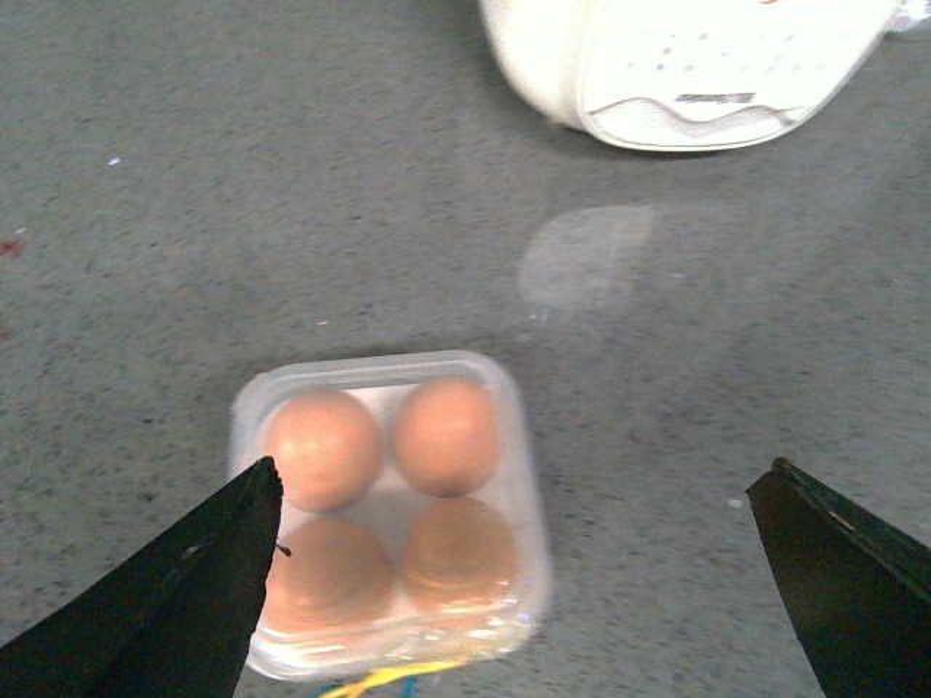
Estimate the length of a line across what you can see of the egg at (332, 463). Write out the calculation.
Actual size ≈ 3.9 cm
Opposite edges: (303, 395), (349, 502)
Apparent size = √((349 − 303)² + (502 − 395)²) = 116 px
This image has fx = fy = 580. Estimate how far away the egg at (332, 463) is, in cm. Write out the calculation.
Depth = focal length × actual size / apparent size = 580 × 3.9 / 116 = 19.5 cm
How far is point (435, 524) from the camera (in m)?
0.19
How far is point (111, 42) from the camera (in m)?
0.37
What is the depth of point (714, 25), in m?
0.28
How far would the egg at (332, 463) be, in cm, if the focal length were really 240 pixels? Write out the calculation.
Depth = focal length × actual size / apparent size = 240 × 3.9 / 116 = 8.1 cm
